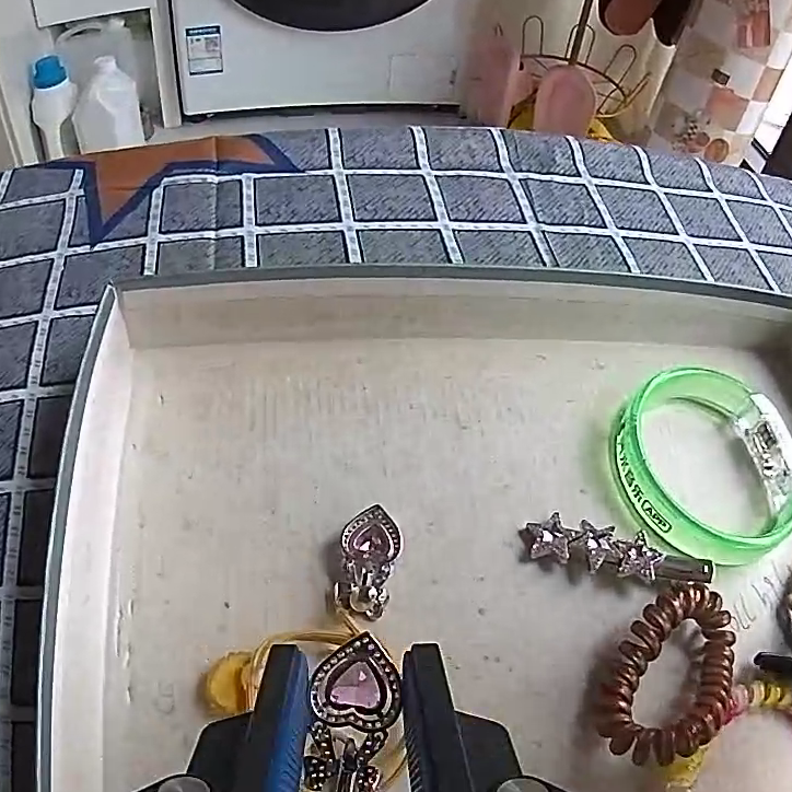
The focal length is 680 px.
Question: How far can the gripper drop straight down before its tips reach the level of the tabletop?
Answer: 6 cm

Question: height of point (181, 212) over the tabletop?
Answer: 0 cm

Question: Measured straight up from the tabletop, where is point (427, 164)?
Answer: 0 cm

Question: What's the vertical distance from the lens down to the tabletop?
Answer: 19 cm

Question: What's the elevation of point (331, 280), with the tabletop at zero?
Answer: 3 cm

